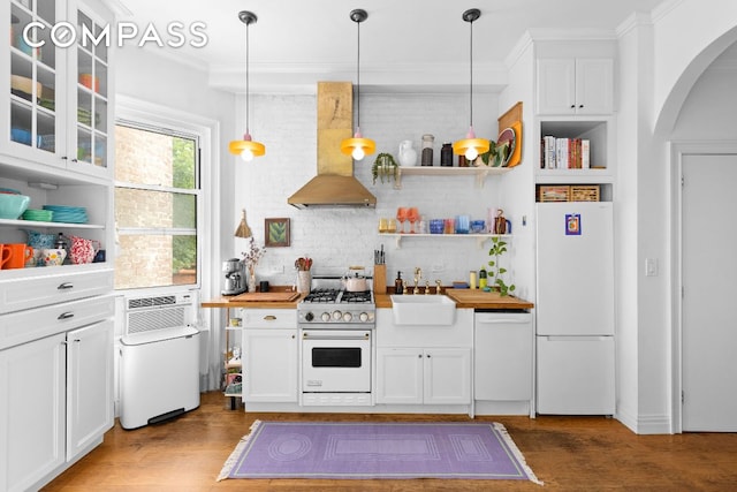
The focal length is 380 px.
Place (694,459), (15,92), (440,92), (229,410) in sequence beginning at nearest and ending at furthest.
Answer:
1. (15,92)
2. (694,459)
3. (229,410)
4. (440,92)

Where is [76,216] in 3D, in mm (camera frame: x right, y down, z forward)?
(-1922, -197, 2525)

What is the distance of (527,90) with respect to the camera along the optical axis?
130 inches

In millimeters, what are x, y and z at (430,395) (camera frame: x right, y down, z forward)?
(513, 1247, 3195)

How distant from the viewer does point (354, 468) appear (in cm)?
245

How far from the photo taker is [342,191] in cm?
339

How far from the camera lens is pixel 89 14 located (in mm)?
2525

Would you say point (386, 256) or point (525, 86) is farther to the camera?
point (386, 256)

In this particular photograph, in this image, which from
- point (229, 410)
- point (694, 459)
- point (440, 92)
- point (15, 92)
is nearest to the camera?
point (15, 92)

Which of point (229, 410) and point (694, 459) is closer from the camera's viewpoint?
point (694, 459)

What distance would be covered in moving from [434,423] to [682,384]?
6.33 feet

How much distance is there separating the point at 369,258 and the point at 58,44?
2.85 meters

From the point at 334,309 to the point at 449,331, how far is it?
3.21 ft

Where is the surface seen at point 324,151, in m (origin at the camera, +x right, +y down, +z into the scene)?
(-0.42, -0.90, 3.64)

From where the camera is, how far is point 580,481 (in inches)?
92.1

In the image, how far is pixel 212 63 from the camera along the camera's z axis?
3725mm

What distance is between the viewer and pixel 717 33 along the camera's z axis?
2.36 meters

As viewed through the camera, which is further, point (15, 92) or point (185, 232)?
point (185, 232)

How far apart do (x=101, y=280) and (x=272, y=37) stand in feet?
7.66

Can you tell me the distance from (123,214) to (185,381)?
5.04 ft

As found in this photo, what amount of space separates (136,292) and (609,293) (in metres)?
4.01

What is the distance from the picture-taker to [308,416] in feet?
10.5

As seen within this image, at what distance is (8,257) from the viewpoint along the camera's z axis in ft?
6.64
